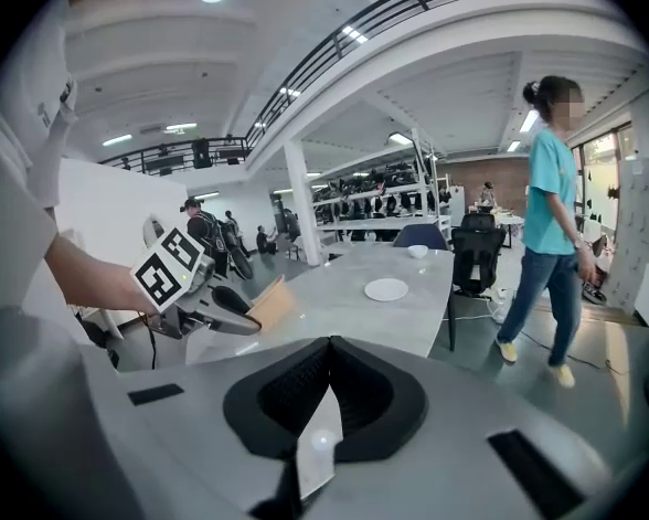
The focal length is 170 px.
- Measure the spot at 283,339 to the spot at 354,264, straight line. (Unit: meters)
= 0.59
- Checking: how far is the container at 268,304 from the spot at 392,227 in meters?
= 1.94
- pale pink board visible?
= no
